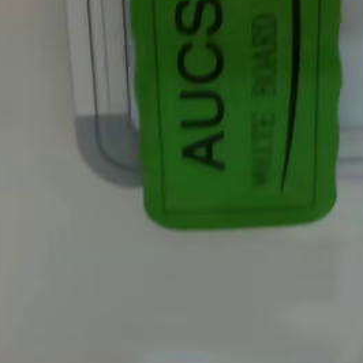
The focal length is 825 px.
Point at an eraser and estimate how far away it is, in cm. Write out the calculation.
Location: (238, 64)
Opposite edges: (135, 71), (341, 71)
Apparent span = 341 − 135 = 206 px
Actual span ≈ 5.6 cm
Depth = focal length × actual span / apparent span = 825 × 5.6 / 206 = 22.4 cm
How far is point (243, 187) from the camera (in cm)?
24.3
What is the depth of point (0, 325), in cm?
30.3
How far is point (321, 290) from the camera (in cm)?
28.8
